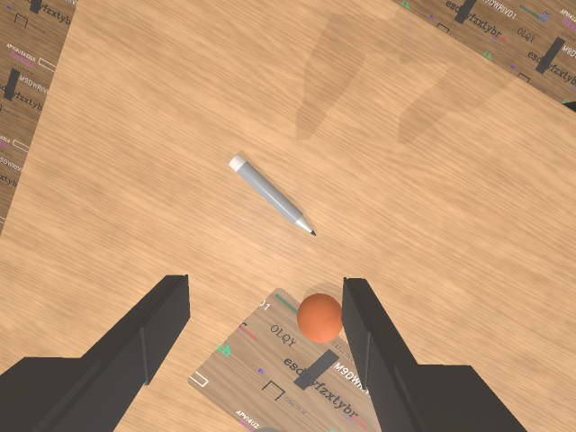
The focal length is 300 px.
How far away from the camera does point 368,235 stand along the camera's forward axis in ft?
1.203

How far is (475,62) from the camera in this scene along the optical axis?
32.0 cm

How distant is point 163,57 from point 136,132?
0.091 meters

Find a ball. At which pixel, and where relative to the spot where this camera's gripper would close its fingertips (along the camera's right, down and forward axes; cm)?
(319, 318), offset (4.6, 7.7, 19.8)

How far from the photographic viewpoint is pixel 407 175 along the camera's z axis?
1.144 feet

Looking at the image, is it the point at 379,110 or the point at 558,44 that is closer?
the point at 379,110

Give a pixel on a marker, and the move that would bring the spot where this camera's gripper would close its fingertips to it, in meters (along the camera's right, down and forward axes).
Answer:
(269,193), offset (-0.011, -0.064, 0.206)

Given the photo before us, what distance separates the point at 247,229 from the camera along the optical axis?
0.372 meters

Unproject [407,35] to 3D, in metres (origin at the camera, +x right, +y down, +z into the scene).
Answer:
(0.127, -0.192, 0.318)

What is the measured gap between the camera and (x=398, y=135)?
0.340 meters

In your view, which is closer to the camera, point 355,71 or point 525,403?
point 355,71

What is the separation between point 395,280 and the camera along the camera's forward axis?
1.238 ft

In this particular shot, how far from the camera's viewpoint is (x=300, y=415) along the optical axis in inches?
16.85

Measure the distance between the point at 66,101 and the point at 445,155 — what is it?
44.5 cm

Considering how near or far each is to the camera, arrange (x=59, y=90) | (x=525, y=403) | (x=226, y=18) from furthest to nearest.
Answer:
(x=525, y=403) → (x=59, y=90) → (x=226, y=18)

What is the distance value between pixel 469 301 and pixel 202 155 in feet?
1.244

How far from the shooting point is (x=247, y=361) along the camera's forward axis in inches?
16.26

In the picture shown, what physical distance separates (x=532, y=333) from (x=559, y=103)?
0.920 ft

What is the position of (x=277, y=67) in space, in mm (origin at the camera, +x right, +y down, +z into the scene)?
(-11, -164, 331)
